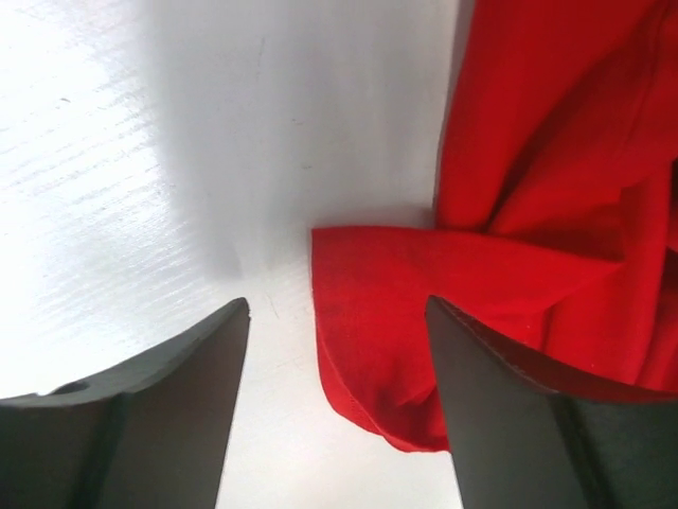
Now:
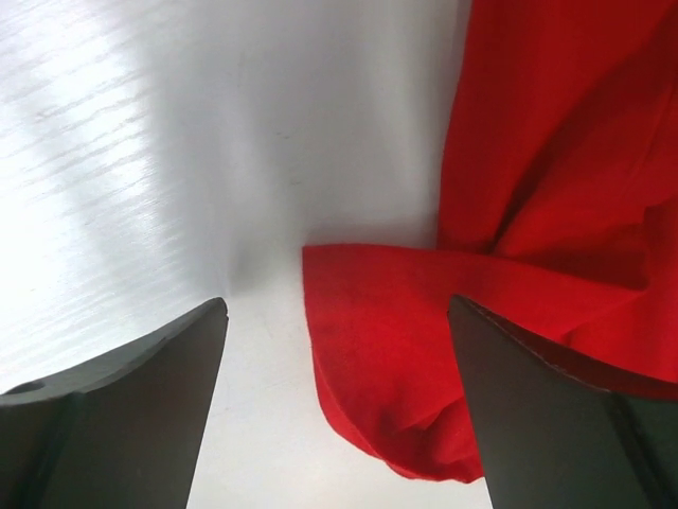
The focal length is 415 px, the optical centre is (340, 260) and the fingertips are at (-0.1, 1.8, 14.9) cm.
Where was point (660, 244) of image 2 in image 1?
[633, 221]
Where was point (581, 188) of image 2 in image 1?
[567, 170]
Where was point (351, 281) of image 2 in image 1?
[356, 261]
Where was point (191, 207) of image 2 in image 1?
[205, 191]
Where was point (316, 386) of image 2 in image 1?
[318, 366]
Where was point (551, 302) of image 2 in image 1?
[539, 276]
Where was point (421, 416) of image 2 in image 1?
[416, 391]
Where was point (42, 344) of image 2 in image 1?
[52, 331]
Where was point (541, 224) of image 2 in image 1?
[531, 204]
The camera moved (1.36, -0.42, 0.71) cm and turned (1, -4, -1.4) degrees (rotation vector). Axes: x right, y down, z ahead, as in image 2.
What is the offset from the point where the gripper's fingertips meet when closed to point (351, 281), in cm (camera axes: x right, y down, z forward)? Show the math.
In image 1: (356, 261)
Lens distortion: small
Without the rotation = (356, 261) rotated by (-1, 4, 1.4) degrees = (385, 269)
Parallax in x = 385 − 351 = 34 px
Pixels from centre = 385 − 340 = 45 px
Depth = (focal length × move right − pixels from centre × move ahead) / parallax = (415 × 1.36 − 45 × 0.71) / 34 = (564.4 − 31.95) / 34 = 532.45 / 34 = 15.7 cm
Right of the camera = (x − centre x) × depth / focal length = (351 − 340) × 15.7 / 415 = 0.4 cm
Down from the camera = (y − centre y) × depth / focal length = (281 − 260) × 15.7 / 415 = 0.8 cm
Offset = (right, down, depth) − fingertips = (0.4, 0.8, 15.7) − (-0.1, 1.8, 14.9) = (0.5, -1.0, 0.8) cm
Is that point where the fingertips would close? maybe
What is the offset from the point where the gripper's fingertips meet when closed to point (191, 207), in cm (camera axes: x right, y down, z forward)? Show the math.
In image 1: (205, 191)
Lens distortion: small
Without the rotation = (205, 191) rotated by (-1, 4, 1.4) degrees = (238, 197)
Parallax in x = 238 − 191 = 47 px
Pixels from centre = 238 − 340 = -102 px
Depth = (focal length × move right − pixels from centre × move ahead) / parallax = (415 × 1.36 − (-102) × 0.71) / 47 = (564.4 − (-72.42)) / 47 = 636.82 / 47 = 13.5 cm
Right of the camera = (x − centre x) × depth / focal length = (191 − 340) × 13.5 / 415 = -4.8 cm
Down from the camera = (y − centre y) × depth / focal length = (207 − 260) × 13.5 / 415 = -1.7 cm
Offset = (right, down, depth) − fingertips = (-4.8, -1.7, 13.5) − (-0.1, 1.8, 14.9) = (-4.7, -3.5, -1.4) cm
Is that point where the fingertips would close? no
